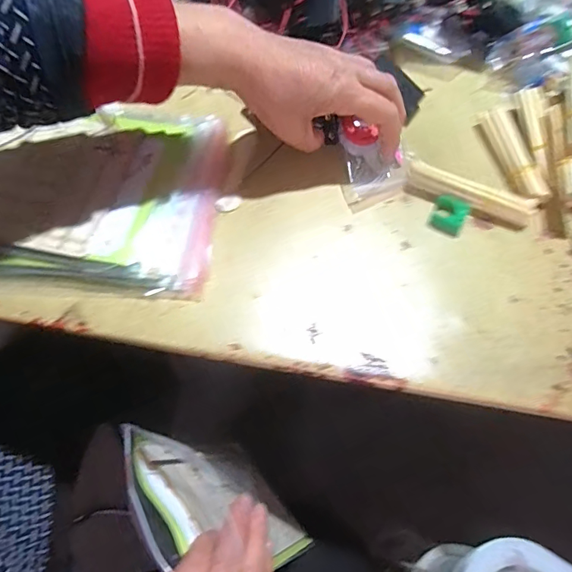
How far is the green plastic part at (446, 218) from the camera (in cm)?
36.7
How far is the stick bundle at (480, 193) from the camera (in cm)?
37.4
